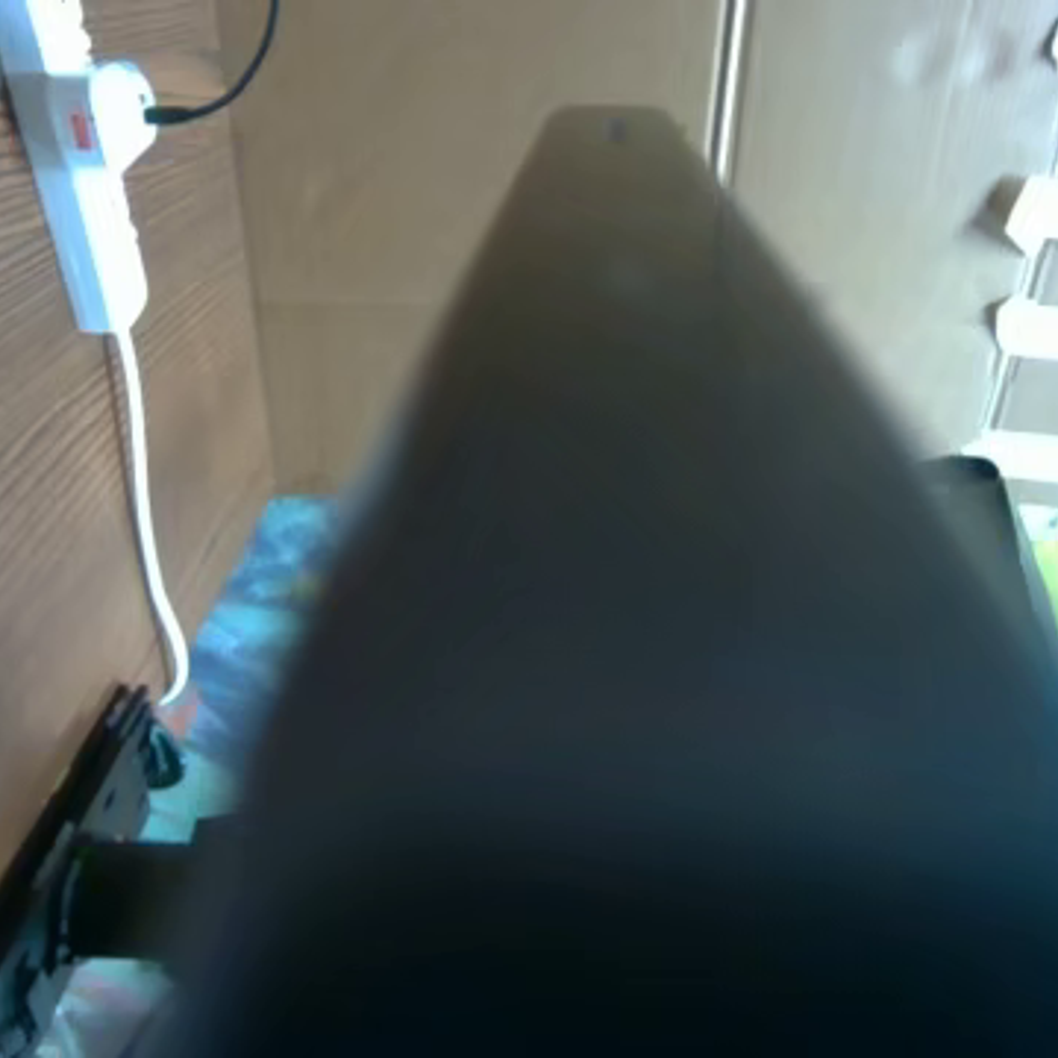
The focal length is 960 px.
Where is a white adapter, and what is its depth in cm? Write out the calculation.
Position in the image: (77, 101)
Edges: (32, 174), (153, 138)
Apparent size = √((153 - 32)² + (174 - 138)²) = 126 px
Real size ≈ 6.8 cm
Distance from the camera = focal length × real size / apparent size = 960 × 6.8 / 126 = 51.8 cm
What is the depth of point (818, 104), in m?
0.819
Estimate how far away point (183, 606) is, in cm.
75.6
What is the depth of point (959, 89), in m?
0.808
